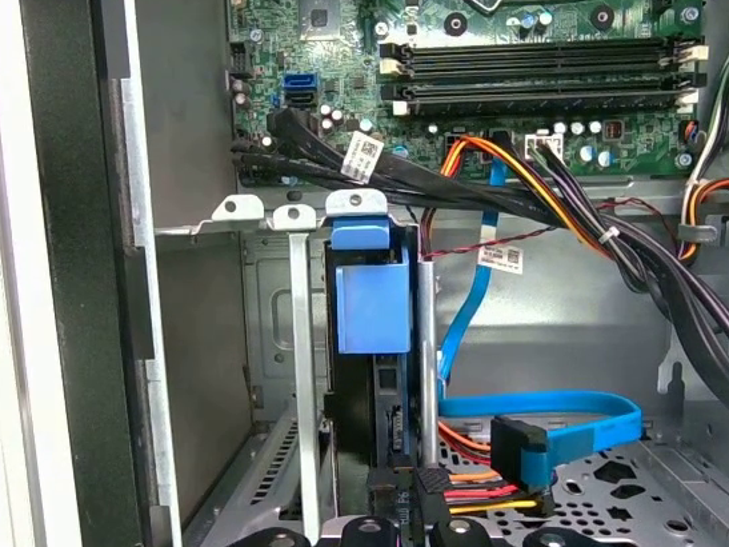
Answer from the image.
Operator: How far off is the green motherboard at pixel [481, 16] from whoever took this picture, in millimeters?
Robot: 276 mm
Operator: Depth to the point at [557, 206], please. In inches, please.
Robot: 9.1 in
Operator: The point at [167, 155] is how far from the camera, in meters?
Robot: 0.208 m
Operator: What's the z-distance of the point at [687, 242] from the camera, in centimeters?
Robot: 26.3 cm
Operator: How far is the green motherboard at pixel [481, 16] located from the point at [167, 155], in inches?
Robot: 7.0 in
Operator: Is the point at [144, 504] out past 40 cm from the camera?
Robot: No
